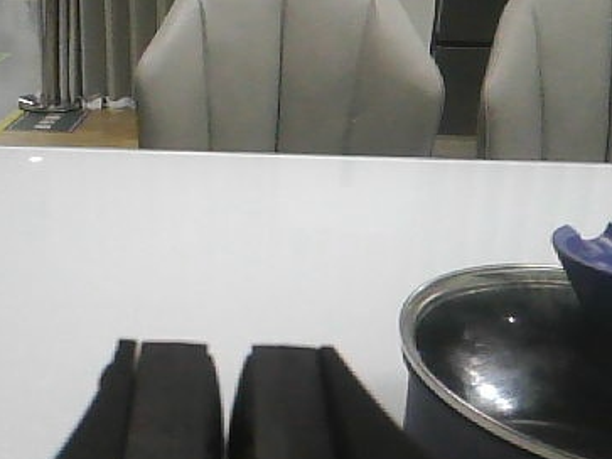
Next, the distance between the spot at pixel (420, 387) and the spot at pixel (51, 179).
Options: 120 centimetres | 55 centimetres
55 centimetres
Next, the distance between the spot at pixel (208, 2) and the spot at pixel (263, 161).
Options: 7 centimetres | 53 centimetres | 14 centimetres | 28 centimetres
53 centimetres
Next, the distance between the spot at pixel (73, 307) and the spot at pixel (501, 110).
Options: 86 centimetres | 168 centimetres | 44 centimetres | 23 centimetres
86 centimetres
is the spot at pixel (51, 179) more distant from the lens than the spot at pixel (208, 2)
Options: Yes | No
No
